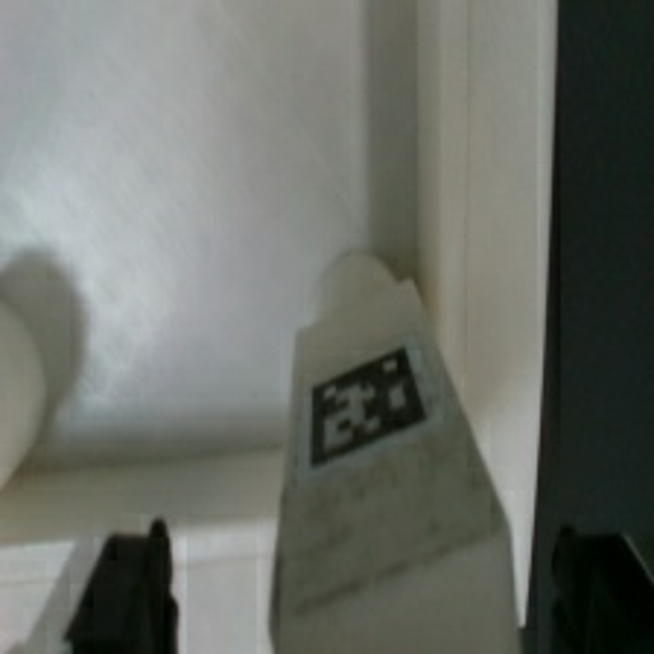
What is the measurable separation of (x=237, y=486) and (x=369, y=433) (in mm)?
71

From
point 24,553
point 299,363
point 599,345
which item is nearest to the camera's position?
point 299,363

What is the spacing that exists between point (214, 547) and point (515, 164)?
9.6 cm

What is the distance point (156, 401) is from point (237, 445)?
0.03 meters

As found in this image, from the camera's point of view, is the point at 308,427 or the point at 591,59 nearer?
the point at 308,427

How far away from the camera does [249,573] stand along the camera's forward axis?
0.13 meters

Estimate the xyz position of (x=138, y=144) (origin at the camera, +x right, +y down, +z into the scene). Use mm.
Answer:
(-56, -29, 134)

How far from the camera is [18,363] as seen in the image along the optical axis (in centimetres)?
13.4

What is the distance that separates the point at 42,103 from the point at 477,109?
0.12 m

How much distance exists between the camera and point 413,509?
2.53 inches

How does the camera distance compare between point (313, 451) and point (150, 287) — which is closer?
point (313, 451)

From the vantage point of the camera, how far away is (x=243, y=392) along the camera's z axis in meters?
0.15

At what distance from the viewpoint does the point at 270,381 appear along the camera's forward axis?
0.15 meters

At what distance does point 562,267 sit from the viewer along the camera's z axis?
0.14m

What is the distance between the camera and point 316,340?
110 mm

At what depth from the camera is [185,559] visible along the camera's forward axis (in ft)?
0.42

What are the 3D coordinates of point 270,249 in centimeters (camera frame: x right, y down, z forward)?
(-1.9, -1.2, 14.0)

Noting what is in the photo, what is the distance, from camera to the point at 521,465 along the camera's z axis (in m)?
0.12

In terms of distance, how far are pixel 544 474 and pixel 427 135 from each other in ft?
0.27

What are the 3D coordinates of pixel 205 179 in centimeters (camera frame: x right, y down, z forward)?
(-3.7, -2.4, 13.6)

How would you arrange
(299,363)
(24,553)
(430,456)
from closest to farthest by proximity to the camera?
(430,456), (299,363), (24,553)

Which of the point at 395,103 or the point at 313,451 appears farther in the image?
the point at 395,103

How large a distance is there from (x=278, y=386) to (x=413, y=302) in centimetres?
5.4
